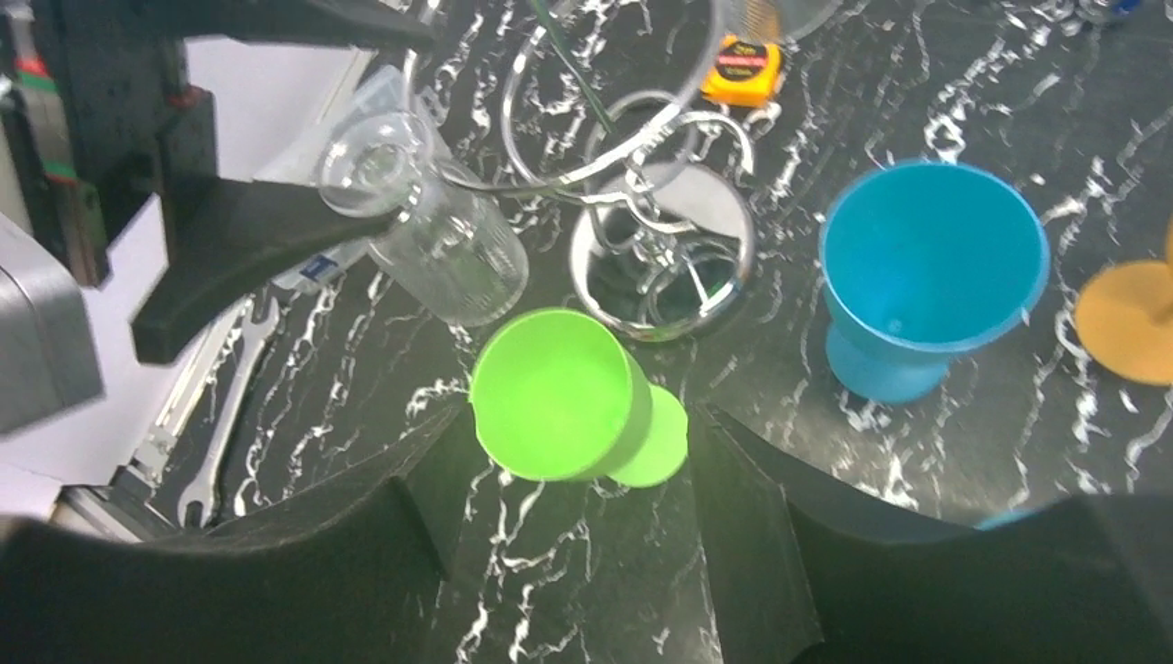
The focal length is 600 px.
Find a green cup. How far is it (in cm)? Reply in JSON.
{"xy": [576, 421], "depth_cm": 37.4}
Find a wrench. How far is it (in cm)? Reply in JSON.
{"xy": [201, 494], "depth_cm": 55.3}
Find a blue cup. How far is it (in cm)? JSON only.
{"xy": [934, 249], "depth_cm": 29.9}
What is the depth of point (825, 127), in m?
0.45
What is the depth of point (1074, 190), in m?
0.38
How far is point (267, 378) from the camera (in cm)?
57.1
